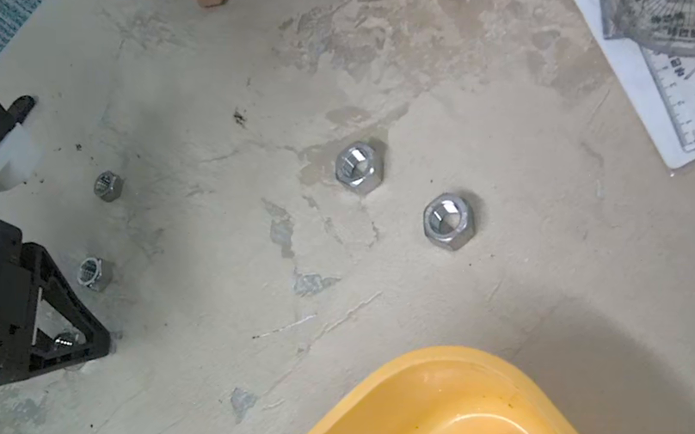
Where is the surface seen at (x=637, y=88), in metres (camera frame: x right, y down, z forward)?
(0.146, -0.059, 0.278)

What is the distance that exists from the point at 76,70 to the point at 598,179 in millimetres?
394

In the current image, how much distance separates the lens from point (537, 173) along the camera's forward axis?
11.45 inches

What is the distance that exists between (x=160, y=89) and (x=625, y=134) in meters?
0.31

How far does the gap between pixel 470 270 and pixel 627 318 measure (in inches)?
3.15

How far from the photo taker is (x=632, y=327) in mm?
241

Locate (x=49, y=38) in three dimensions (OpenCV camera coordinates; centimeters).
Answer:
(-22.5, -12.5, 52.1)

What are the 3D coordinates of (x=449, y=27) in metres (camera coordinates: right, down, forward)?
(0.063, -0.102, 0.349)

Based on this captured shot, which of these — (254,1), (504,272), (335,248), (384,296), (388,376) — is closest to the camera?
(388,376)

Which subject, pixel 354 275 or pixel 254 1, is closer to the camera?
pixel 354 275

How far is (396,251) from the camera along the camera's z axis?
1.023ft

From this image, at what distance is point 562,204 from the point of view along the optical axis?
0.28 meters

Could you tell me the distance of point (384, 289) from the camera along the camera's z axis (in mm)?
308

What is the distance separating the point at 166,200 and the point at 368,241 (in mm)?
150

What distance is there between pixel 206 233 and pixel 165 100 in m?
0.11

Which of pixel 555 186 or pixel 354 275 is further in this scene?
pixel 354 275

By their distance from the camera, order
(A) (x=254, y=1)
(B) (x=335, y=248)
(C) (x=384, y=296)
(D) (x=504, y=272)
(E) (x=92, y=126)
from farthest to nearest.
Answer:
(E) (x=92, y=126)
(A) (x=254, y=1)
(B) (x=335, y=248)
(C) (x=384, y=296)
(D) (x=504, y=272)

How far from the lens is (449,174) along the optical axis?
12.36 inches

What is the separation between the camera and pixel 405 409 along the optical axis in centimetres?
24.3

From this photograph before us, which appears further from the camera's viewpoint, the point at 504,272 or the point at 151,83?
the point at 151,83

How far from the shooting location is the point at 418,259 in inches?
11.99

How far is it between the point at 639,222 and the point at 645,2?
4.33 inches

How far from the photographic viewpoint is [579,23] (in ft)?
1.02
